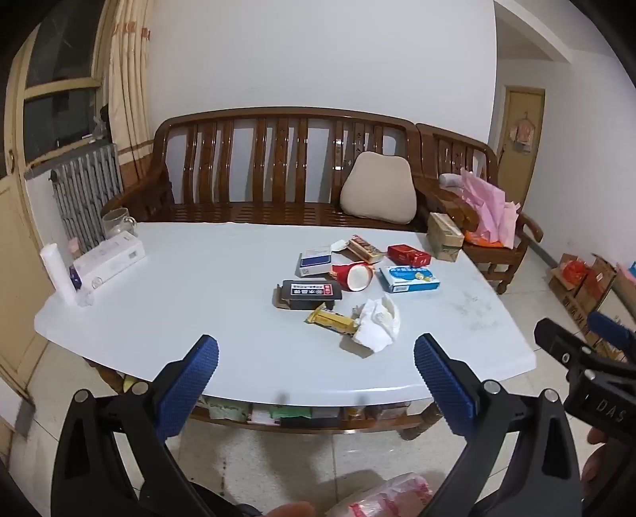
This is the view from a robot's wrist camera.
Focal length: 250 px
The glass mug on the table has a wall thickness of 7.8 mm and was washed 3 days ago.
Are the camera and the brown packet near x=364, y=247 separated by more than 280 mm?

yes

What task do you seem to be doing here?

I seem to be clearing or sorting small items on a table.

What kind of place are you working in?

It looks like a living room in a home, with wooden seating and a tiled floor.

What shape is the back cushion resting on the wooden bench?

Roughly square with rounded corners

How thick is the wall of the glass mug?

7.8 mm

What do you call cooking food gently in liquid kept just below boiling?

Simmering

